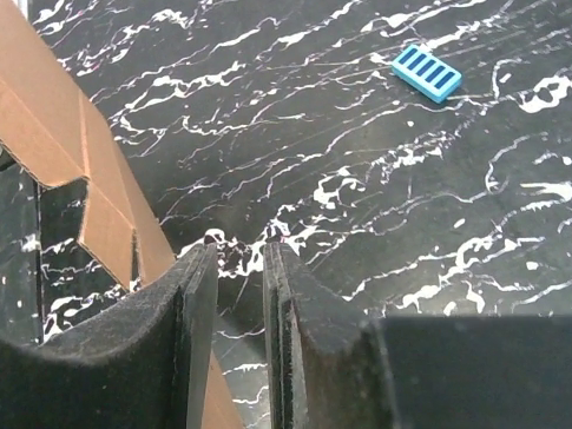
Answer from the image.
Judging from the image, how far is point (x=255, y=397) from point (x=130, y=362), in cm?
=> 35.0 cm
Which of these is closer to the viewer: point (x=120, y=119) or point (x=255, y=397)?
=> point (x=255, y=397)
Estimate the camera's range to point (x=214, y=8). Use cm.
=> 55.2 cm
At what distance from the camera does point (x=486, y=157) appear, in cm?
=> 39.2 cm
